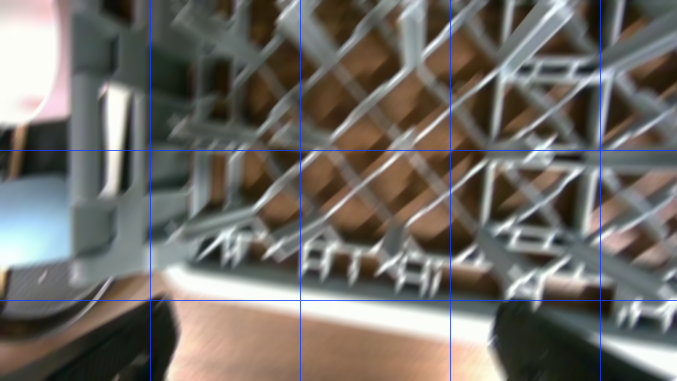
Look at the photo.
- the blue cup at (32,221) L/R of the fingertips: Left
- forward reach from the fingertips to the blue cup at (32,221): 150 mm
